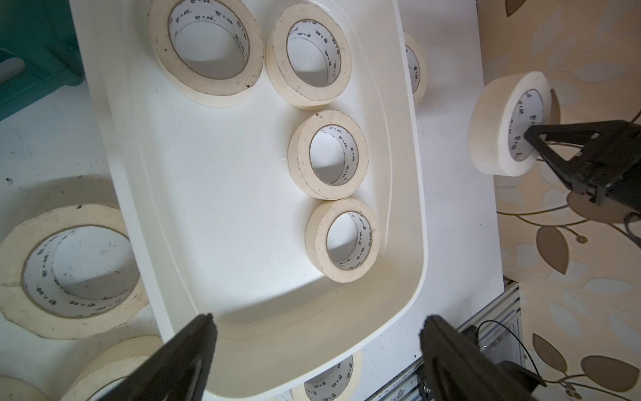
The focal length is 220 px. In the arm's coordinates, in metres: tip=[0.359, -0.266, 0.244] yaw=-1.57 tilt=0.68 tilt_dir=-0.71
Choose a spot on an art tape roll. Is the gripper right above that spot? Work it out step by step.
Art tape roll: pixel (515, 101)
Going straight down, the gripper lands at: (240, 245)
Error right in the picture ~ 0.266 m
Error up in the picture ~ 0.158 m
Picture right, in the arm's axes = (cos(yaw), sin(yaw)) = (cos(-1.57), sin(-1.57)) = (0.001, -1.000)
Picture up, in the arm's axes = (-sin(yaw), cos(yaw)) = (1.000, 0.001)
Move = error right * picture right + error up * picture up = 0.266 * (0.001, -1.000) + 0.158 * (1.000, 0.001) = (0.158, -0.266) m
Goal = tip + move = (0.359, -0.266) + (0.158, -0.266) = (0.517, -0.532) m
Length of the move = sqrt(0.158**2 + (-0.266)**2) = 0.309 m
Lined up (within 0.02 m)? 0.309 >= 0.02, so no
